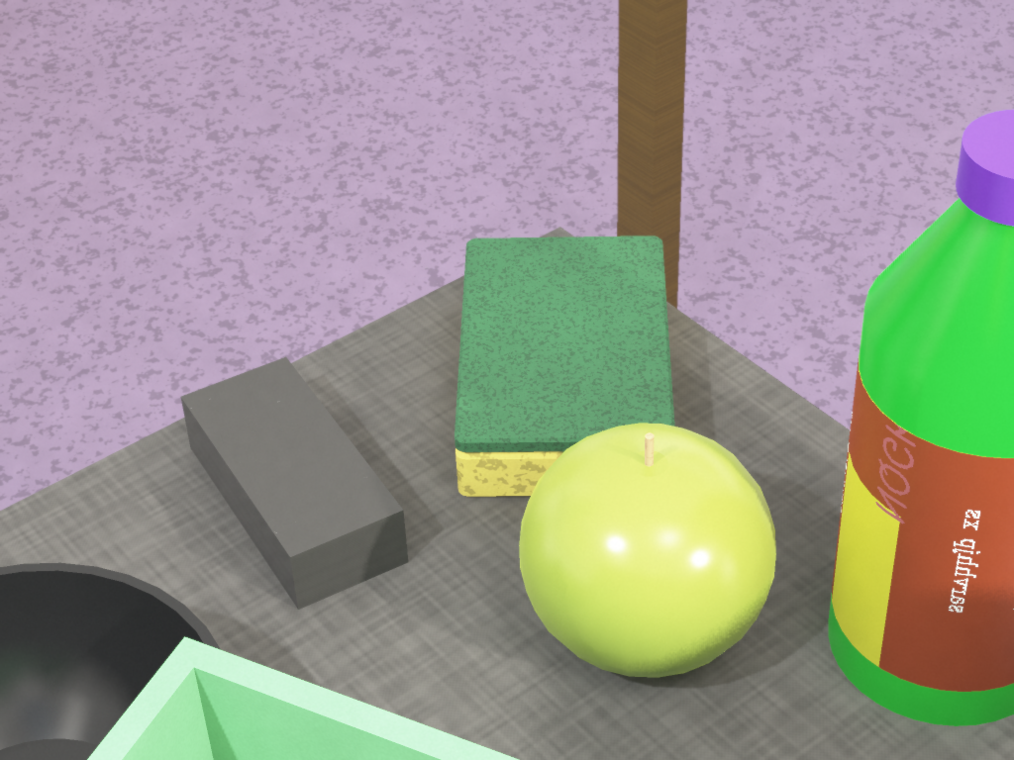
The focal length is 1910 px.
Need to know the nearer one: the spot at (655, 493) or the sponge at pixel (556, 352). Answer: The spot at (655, 493).
what is distance of the spot at (34, 740) to the camera Answer: Around 53.7 cm.
From where this photo was taken, how far away is the block at pixel (295, 482)? Answer: Around 58.7 cm.
what's the real distance the block at pixel (295, 482) to the spot at (655, 493) Answer: Around 12.6 cm.
